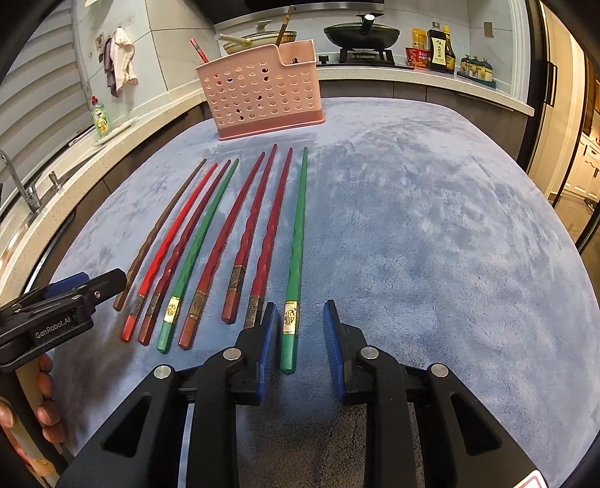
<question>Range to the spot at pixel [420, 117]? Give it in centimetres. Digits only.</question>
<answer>32.0</answer>
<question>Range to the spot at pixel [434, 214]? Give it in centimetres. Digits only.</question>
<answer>15.9</answer>
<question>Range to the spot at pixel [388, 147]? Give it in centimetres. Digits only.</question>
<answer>24.2</answer>
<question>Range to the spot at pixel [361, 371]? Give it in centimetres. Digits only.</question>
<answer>6.8</answer>
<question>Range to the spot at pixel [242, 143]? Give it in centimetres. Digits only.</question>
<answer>32.1</answer>
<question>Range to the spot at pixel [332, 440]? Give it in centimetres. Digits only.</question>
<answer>7.9</answer>
